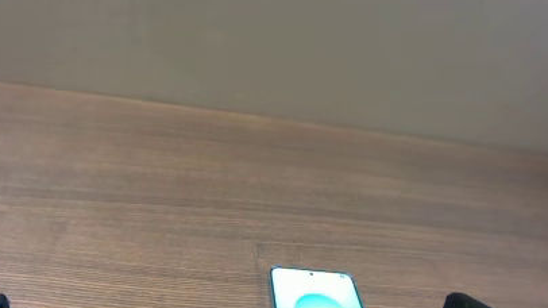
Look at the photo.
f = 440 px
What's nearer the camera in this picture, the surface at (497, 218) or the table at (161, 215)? table at (161, 215)
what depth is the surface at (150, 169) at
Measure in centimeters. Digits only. 45.4
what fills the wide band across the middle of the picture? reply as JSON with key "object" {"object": "wood-grain tabletop"}
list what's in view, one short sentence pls There's a smartphone on a brown wood-grain surface, a plain grey area behind it, and black gripper tips at the bottom edges.
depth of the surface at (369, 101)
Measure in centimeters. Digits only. 65.3
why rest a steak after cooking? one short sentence Resting lets the juices settle back into the meat so fewer run out when it's cut.
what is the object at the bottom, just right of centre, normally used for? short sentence It's normally used for calls, messages and running apps.
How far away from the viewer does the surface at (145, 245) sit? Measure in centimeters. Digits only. 35.2
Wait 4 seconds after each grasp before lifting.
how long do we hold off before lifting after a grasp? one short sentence Wait 4 seconds before lifting.
